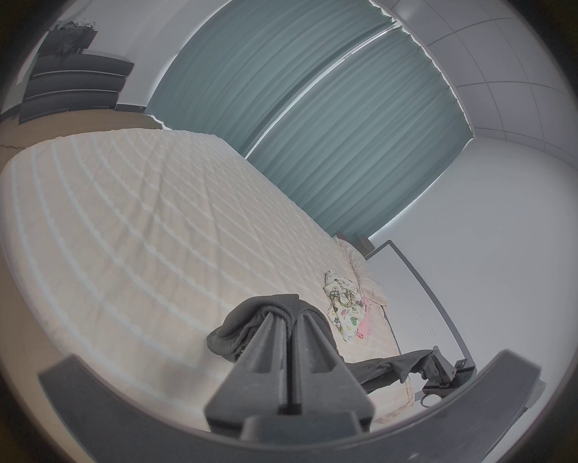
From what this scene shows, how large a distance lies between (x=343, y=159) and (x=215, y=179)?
1361 millimetres

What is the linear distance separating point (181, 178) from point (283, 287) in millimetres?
544

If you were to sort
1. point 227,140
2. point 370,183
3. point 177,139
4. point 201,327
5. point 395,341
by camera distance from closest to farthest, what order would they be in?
point 201,327 < point 177,139 < point 395,341 < point 227,140 < point 370,183

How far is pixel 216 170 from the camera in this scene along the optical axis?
2.431 ft

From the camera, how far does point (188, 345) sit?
211mm

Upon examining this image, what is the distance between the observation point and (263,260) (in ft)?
1.804

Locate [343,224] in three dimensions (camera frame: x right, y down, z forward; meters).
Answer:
(0.691, -0.085, 1.913)

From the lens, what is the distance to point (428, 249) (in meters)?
1.150

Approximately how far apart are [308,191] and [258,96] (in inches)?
45.15

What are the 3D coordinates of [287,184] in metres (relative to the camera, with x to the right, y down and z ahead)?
(-0.011, -0.525, 1.693)

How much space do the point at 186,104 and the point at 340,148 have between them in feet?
5.883

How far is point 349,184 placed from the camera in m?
1.654

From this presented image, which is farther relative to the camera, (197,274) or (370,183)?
(370,183)

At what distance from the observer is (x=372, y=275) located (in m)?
1.368

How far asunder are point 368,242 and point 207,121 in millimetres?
2368

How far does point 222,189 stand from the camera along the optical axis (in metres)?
0.658

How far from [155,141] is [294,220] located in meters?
0.917

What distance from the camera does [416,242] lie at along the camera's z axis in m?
1.310

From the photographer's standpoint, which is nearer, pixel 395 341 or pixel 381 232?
pixel 395 341

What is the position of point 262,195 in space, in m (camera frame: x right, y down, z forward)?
(-0.163, -0.230, 0.971)

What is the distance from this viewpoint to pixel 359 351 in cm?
55.8

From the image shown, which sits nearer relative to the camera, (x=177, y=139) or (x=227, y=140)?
(x=177, y=139)

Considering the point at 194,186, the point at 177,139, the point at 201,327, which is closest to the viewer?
the point at 201,327
